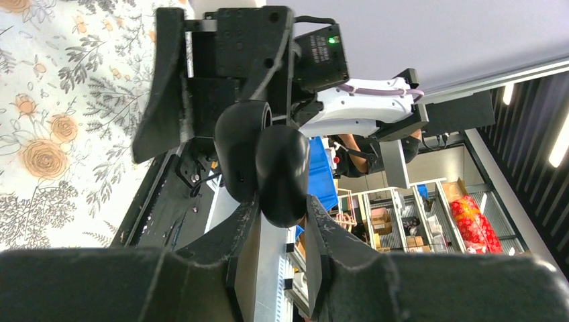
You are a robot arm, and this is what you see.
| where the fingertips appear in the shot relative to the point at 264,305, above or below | above |
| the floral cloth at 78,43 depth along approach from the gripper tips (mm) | 252 |
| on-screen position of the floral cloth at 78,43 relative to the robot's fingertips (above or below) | above |
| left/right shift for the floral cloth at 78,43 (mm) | left 250 |
